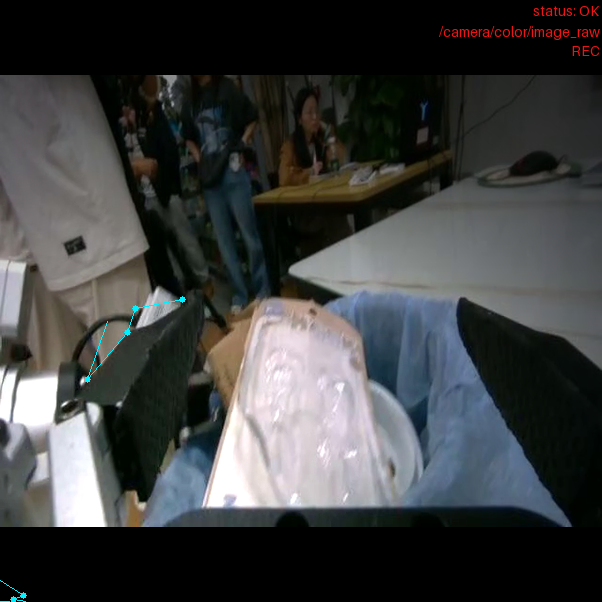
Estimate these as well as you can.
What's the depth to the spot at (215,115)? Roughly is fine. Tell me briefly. It's 2.1 meters away.
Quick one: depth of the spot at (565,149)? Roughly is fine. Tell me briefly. It's 2.0 meters away.
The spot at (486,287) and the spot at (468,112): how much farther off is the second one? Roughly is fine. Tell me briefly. About 2.0 meters.
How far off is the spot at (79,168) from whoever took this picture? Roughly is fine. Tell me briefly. I'd say 0.8 meters.
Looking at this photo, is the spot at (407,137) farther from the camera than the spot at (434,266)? yes
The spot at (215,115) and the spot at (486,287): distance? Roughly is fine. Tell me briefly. About 2.1 meters apart.
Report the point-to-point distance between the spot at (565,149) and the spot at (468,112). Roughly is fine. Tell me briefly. About 0.7 meters.
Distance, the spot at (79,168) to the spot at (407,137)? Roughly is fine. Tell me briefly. Straight line: 1.4 meters.
